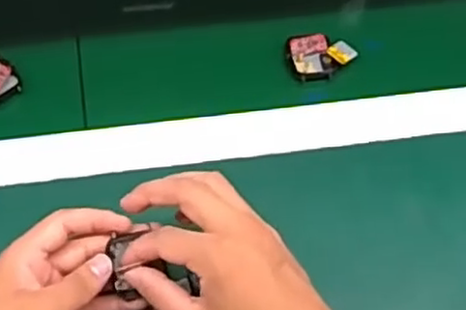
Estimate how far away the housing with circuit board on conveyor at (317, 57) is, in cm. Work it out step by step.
Endpoints: (286, 60), (357, 52)
Physical size ≈ 6.0 cm
Apparent size = √((357 - 286)² + (60 - 52)²) = 71 px
Focal length ≈ 690 px
Distance from the camera = focal length × physical size / apparent size = 690 × 6.0 / 71 = 58.3 cm
